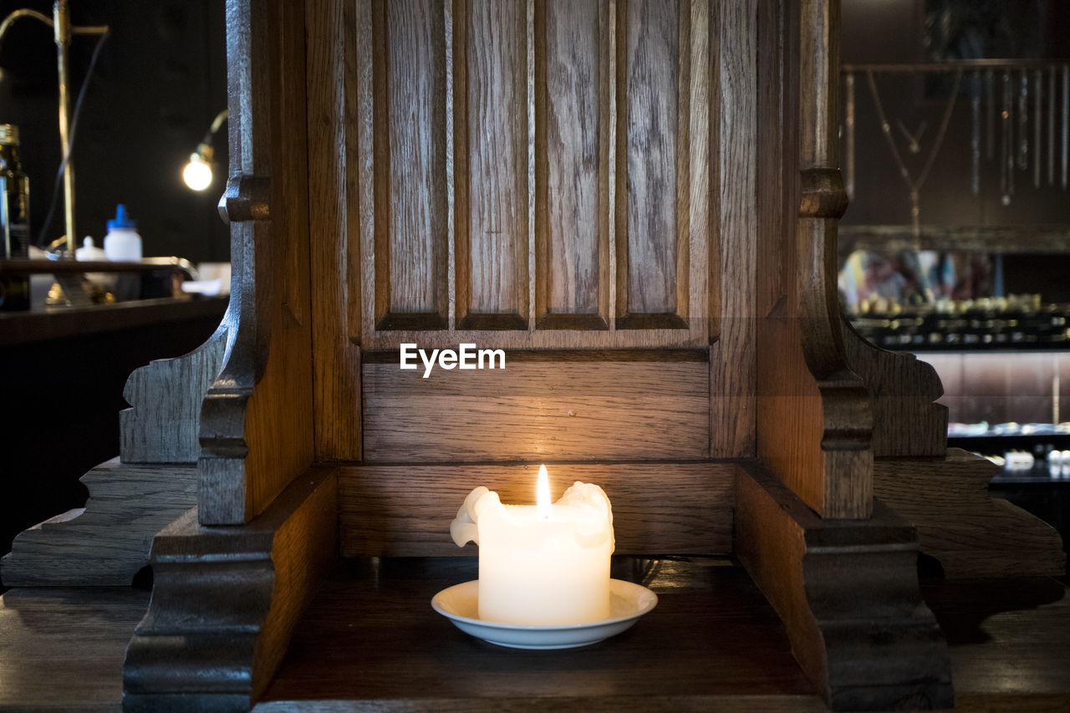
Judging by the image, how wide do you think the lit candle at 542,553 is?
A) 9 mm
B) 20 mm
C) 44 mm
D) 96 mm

D

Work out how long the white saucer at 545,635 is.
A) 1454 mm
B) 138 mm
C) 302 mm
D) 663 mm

B

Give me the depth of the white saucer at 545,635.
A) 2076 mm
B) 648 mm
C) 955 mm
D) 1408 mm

C

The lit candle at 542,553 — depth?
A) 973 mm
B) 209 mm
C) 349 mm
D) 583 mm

A

